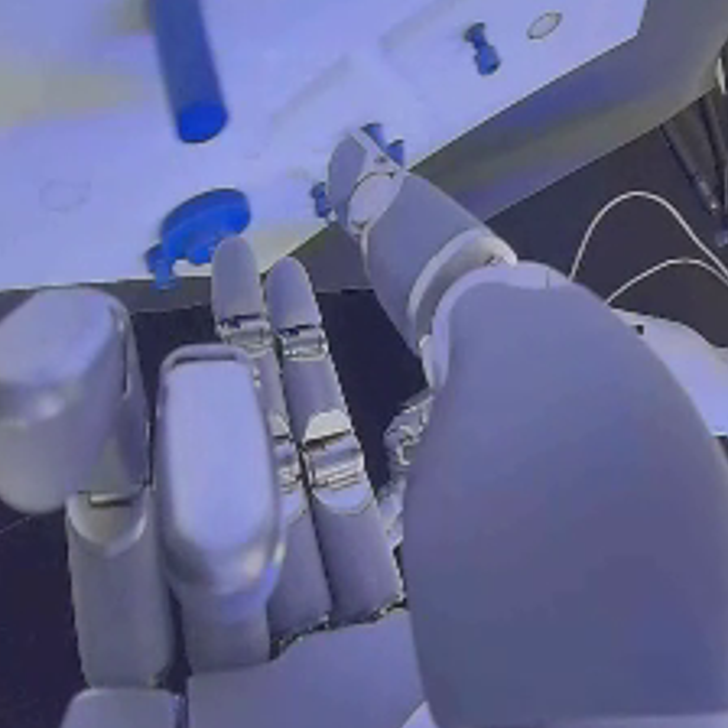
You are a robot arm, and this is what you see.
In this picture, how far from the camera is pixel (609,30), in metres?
Maybe 0.241 m.
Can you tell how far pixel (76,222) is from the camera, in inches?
Roughly 8.0 in.
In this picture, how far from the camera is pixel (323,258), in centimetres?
49.7 cm from the camera.
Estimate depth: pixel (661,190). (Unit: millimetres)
Somewhere near 607 mm.
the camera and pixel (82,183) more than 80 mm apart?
Yes.
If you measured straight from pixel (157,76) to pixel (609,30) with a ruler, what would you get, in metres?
Looks like 0.284 m.
